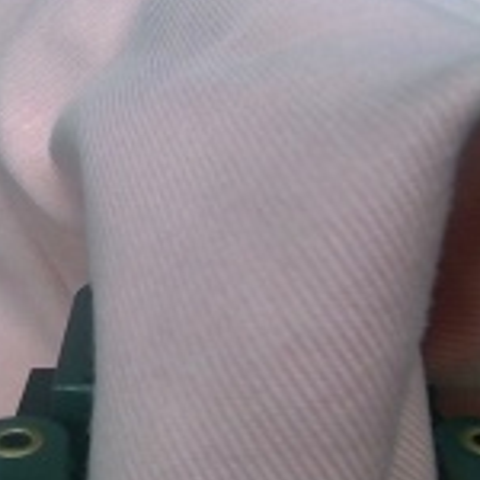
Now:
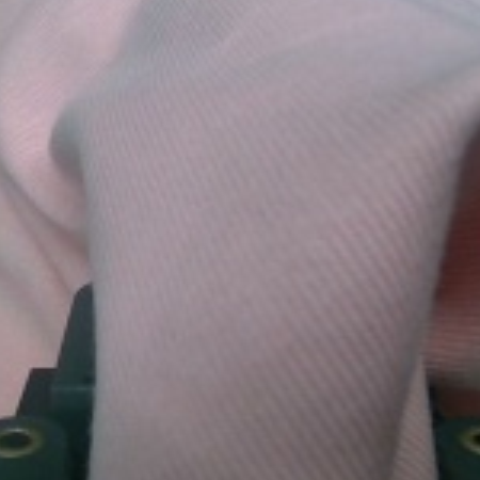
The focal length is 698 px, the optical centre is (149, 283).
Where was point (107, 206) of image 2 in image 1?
moved
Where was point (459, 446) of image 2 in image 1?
on the gripper
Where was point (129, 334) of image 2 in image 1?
moved
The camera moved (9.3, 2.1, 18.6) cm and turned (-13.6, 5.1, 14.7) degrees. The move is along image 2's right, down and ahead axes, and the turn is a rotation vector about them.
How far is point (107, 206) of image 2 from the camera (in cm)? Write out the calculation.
Match in image 1: it moved, so can't triangulate
Depth by eye ~ 7.7 cm
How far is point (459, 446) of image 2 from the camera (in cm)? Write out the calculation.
Match in image 1: it moves with the camera, so can't triangulate
Depth by eye ~ 7.5 cm
